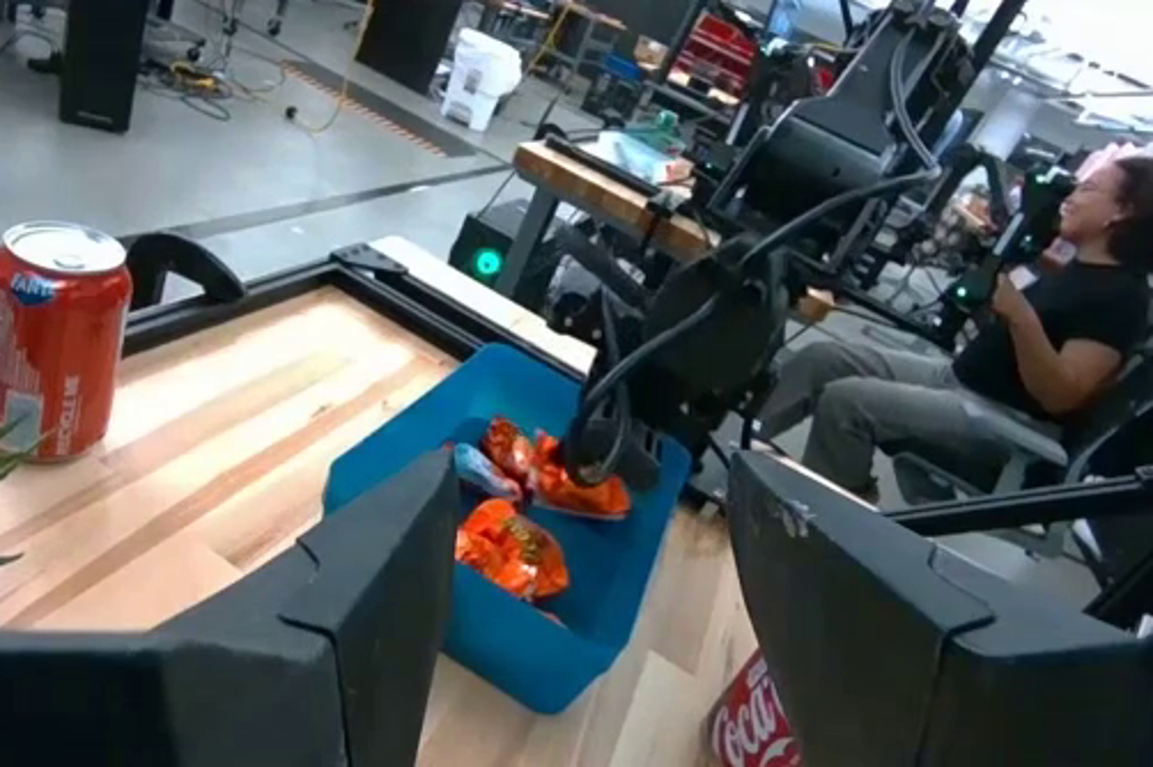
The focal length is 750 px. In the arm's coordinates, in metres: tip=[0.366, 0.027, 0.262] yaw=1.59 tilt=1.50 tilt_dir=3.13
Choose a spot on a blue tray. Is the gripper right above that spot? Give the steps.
Blue tray: pixel (540, 660)
Where the gripper would land: below the picture
Error right in the picture ≈ 0.086 m
Error up in the picture ≈ 0.194 m
Picture right, in the arm's axes = (cos(yaw), sin(yaw)) = (cos(1.59), sin(1.59)) = (-0.019, 1.000)
Picture up, in the arm's axes = (-sin(yaw), cos(yaw)) = (-1.000, -0.019)
Move = error right × picture right + error up × picture up = 0.086 × (-0.019, 1.000) + 0.194 × (-1.000, -0.019) = (-0.196, 0.082) m
New position = tip + move = (0.366, 0.027) + (-0.196, 0.082) = (0.170, 0.109) m
Length of the move = √((-0.196)² + 0.082²) = 0.212 m
Lined up (within 0.02 m)? 0.212 ≥ 0.02, so no
